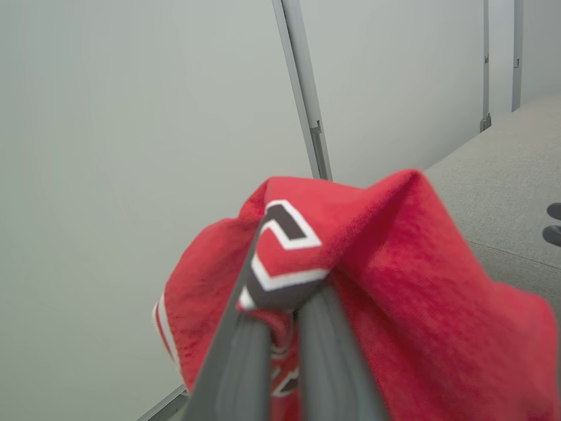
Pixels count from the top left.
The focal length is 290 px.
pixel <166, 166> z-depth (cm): 55.1
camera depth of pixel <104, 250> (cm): 51.8
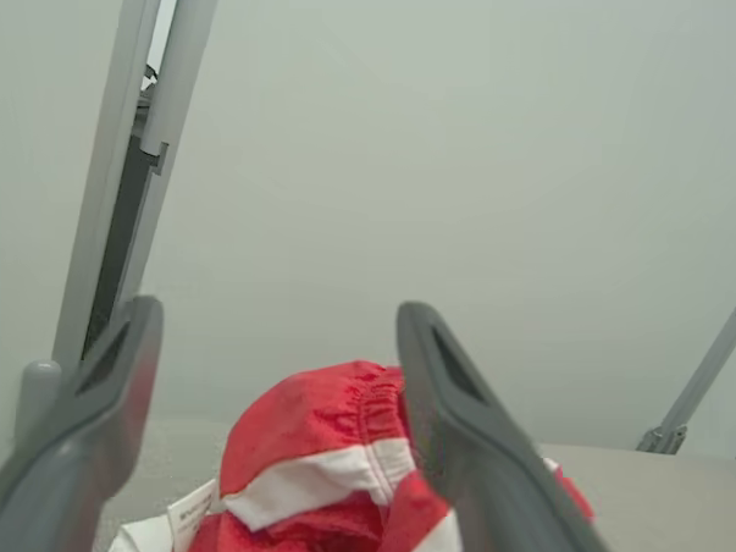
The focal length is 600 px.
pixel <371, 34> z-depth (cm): 63.8
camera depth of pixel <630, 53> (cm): 82.3
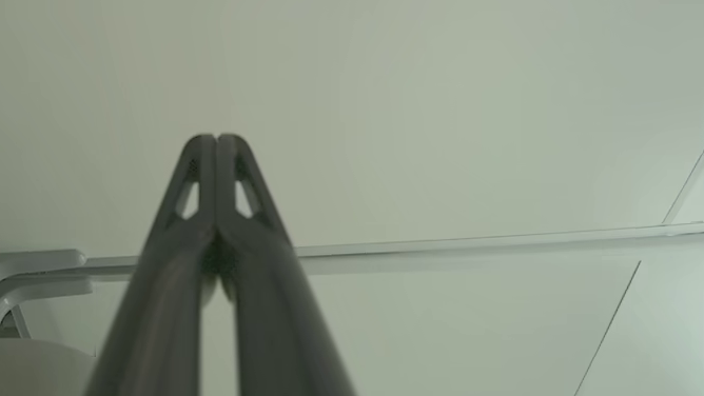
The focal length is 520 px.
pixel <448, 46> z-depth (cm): 70.6
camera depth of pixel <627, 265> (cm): 109.0
